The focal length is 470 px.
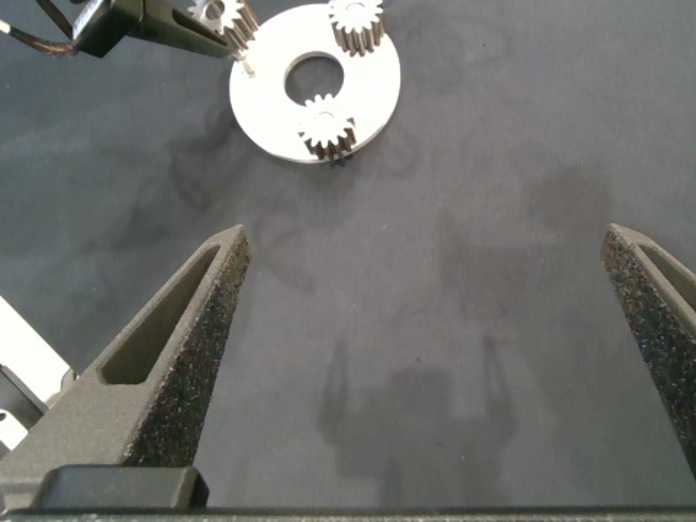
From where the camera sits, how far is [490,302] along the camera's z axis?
1.062ft

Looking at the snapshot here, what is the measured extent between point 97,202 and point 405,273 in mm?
253

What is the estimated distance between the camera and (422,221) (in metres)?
0.344

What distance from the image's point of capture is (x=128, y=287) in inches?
14.61

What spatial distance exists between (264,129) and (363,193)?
0.092 metres

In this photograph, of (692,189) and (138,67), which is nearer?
(692,189)

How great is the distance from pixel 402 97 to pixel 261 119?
111 mm

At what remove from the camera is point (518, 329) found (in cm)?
31.7

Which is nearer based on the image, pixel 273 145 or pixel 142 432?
pixel 142 432

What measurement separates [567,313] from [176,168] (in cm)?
31.6

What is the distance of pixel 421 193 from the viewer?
1.143ft

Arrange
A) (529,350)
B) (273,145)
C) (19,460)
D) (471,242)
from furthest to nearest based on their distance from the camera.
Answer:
(273,145), (471,242), (529,350), (19,460)

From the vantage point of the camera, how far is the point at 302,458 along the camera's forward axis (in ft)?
1.060

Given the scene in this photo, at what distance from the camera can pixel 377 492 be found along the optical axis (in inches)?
12.22

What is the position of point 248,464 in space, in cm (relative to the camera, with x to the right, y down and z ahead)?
(-6.8, 14.0, 32.8)

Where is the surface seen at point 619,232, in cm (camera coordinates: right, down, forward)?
(6.8, -0.7, 11.3)

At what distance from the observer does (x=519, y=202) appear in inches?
13.19

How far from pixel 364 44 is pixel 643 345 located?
321 millimetres

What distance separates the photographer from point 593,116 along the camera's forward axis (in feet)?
1.112

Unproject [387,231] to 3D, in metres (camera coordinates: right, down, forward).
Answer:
(0.030, -0.022, 0.346)

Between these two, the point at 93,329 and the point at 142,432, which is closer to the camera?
the point at 142,432

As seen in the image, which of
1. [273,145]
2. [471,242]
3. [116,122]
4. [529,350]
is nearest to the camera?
[529,350]

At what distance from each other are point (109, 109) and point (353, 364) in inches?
11.63
